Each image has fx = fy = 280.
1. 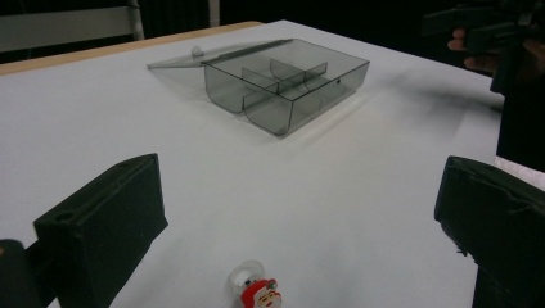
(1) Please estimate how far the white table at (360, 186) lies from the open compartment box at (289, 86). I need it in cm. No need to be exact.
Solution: About 18 cm
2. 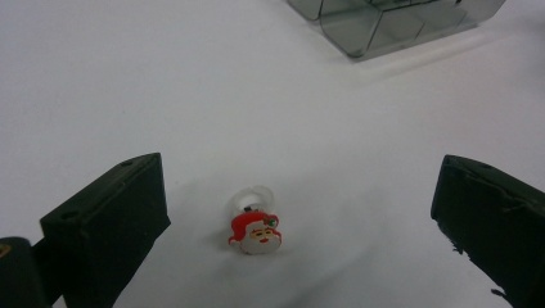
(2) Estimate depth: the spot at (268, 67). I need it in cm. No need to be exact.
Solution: About 21 cm
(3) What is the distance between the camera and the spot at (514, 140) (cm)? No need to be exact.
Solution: About 20 cm
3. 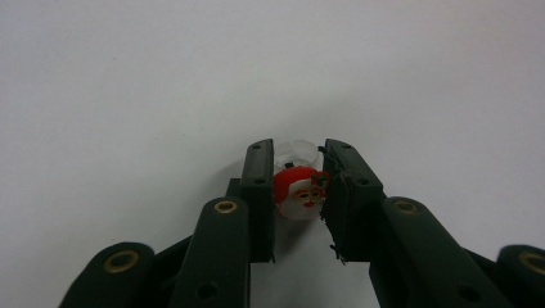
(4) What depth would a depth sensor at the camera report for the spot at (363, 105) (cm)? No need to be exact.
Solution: About 14 cm
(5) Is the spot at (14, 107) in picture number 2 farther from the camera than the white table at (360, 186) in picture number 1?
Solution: Nope
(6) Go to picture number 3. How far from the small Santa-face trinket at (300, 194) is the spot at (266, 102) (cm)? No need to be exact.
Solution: About 6 cm
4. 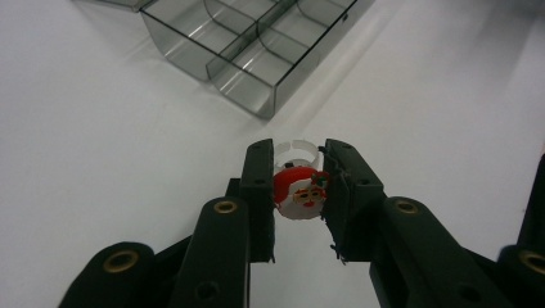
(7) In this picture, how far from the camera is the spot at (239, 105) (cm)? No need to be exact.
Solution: About 22 cm
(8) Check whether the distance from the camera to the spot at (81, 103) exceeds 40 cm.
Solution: Nope
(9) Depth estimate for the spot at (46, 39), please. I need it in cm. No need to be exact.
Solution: About 25 cm
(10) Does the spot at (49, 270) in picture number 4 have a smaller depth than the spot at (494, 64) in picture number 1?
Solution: Yep
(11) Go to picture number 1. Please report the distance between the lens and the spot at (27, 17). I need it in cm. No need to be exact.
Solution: About 112 cm
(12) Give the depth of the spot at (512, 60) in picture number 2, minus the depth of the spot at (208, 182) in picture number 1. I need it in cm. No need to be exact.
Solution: 3 cm
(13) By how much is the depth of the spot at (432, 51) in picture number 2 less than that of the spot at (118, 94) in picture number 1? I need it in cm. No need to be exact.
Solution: 7 cm
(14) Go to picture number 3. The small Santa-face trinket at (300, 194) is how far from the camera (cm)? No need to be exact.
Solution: About 9 cm
